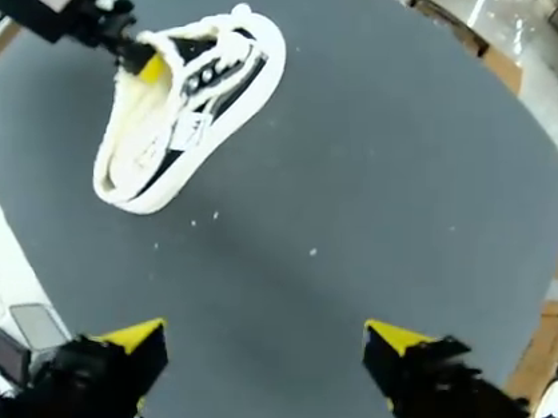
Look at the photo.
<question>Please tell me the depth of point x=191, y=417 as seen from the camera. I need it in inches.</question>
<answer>Approximately 8.3 inches.</answer>
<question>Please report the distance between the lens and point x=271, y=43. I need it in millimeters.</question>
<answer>It's roughly 265 millimeters from the lens.</answer>
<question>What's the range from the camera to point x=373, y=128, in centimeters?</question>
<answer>Maybe 28.9 centimeters.</answer>
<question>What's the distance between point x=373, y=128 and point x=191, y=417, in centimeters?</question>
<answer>Estimated: 35.8 centimeters.</answer>
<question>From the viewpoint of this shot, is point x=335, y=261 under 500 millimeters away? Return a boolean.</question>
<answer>true</answer>
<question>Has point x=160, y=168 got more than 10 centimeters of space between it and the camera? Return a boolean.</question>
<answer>true</answer>
